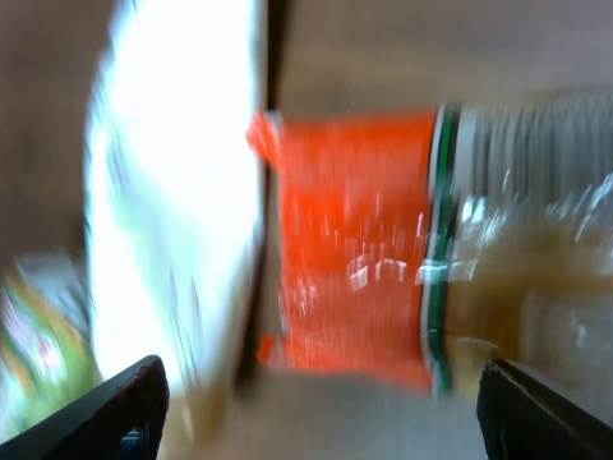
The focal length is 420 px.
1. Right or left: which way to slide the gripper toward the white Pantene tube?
left
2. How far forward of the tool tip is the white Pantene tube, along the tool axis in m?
0.064
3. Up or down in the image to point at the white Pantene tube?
up
